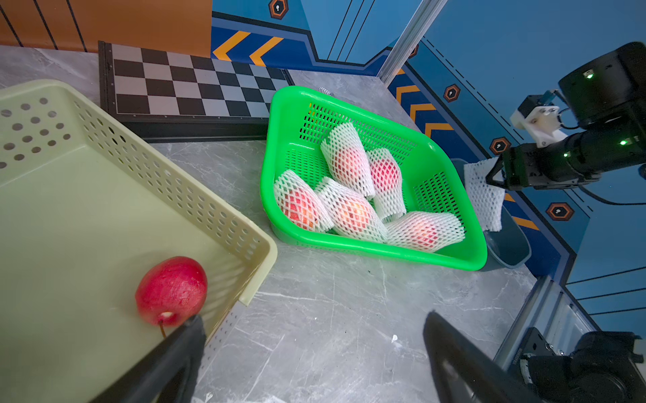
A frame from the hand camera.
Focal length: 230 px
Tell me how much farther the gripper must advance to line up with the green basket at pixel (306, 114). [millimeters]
364 mm
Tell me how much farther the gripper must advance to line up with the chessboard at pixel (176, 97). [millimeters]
309 mm
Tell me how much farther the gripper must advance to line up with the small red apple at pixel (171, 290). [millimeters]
84 mm
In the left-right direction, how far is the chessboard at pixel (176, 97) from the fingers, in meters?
0.212 m to the left
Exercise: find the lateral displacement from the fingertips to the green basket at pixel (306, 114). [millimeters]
17 mm to the left
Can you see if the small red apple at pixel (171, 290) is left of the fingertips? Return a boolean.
True
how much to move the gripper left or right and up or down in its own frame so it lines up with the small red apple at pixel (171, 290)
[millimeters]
130 mm to the left, 74 mm down
